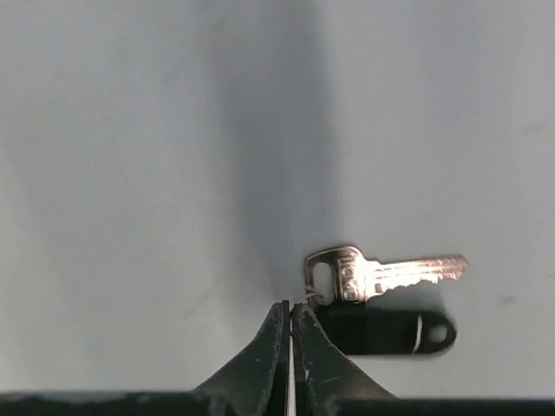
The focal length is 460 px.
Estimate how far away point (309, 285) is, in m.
0.154
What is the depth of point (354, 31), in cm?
12.6
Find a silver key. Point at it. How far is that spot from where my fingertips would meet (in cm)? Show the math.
Where the fingertips would meet: at (292, 312), depth: about 14.9 cm
Silver key: at (358, 278), depth: about 15.2 cm
Forward = object depth - fingertip depth = 15.2 - 14.9 = 0.3 cm
Right of the fingertips: about 2.2 cm
Down from the fingertips: about -1.1 cm
Total distance = sqrt(forward^2 + right^2 + down^2) = sqrt(0.3^2 + 2.2^2 + (-1.1)^2) = 2.5 cm
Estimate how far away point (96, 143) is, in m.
0.140
